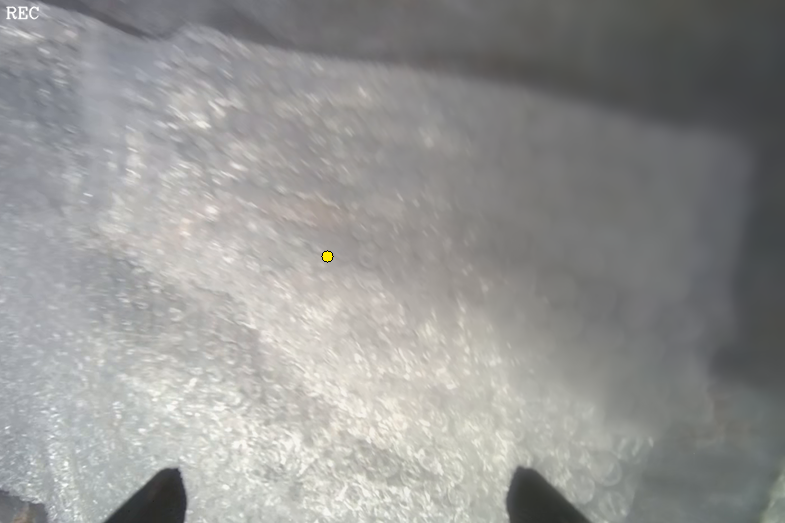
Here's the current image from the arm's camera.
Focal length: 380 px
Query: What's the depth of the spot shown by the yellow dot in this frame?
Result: 16.3 cm
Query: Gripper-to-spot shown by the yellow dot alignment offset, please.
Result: 0.8 cm left, then 2.3 cm up
